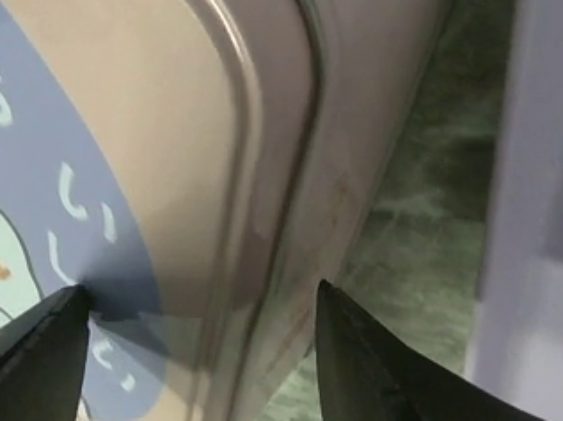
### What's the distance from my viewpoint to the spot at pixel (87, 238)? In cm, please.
About 12.6cm.

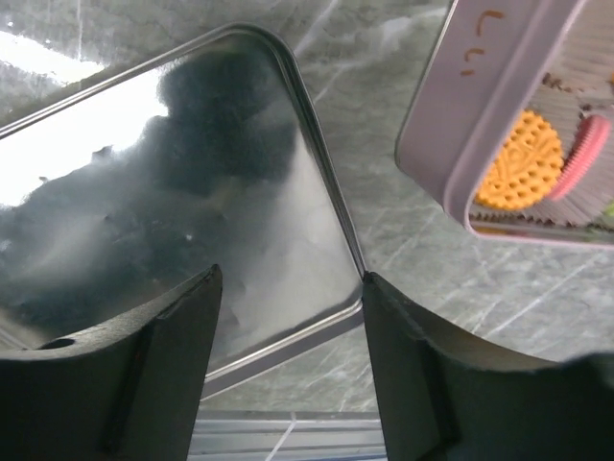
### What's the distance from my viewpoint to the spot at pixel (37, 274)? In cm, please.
About 17.2cm.

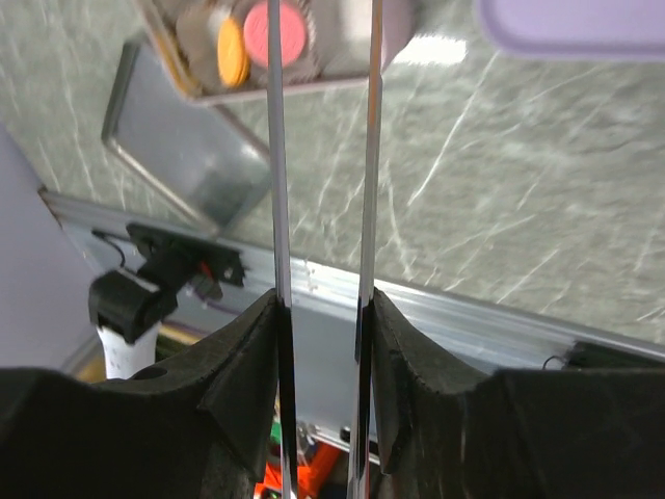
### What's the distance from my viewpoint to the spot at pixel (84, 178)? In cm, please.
About 58.7cm.

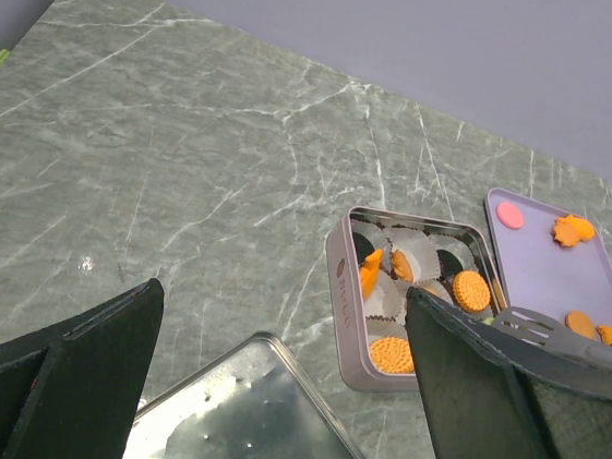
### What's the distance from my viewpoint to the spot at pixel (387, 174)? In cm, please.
About 59.4cm.

